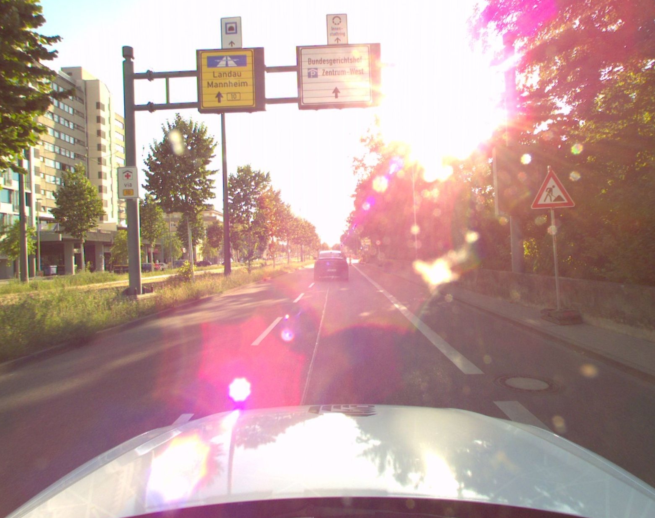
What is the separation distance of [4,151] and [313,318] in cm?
671

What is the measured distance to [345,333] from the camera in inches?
307

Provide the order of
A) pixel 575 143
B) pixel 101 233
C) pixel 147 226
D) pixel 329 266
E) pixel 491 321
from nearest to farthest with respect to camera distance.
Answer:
pixel 491 321, pixel 575 143, pixel 329 266, pixel 147 226, pixel 101 233

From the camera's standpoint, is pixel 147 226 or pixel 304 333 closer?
pixel 304 333

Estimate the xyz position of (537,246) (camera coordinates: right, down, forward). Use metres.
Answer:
(5.83, -0.36, 11.17)

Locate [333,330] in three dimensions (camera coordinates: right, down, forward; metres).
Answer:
(0.13, 1.39, 8.11)

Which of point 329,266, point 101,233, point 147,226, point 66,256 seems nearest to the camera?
point 329,266

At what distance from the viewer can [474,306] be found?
35.1 feet

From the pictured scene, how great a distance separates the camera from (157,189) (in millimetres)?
15594

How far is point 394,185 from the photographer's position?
2922 centimetres

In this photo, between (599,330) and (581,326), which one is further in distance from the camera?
(581,326)

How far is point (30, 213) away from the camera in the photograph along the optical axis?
50251 mm

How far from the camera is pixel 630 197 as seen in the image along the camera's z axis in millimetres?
7512

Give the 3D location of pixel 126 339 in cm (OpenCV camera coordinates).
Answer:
(-379, 148, 776)

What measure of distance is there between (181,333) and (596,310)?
305 inches

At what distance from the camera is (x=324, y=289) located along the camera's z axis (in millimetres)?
17580

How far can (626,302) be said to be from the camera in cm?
631

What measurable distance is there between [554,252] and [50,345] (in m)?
10.7

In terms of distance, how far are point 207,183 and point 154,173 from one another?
208cm

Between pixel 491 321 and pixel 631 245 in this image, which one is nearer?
pixel 631 245

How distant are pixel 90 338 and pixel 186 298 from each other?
593 cm

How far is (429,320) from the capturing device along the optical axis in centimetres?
899

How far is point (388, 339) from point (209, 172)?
11683mm
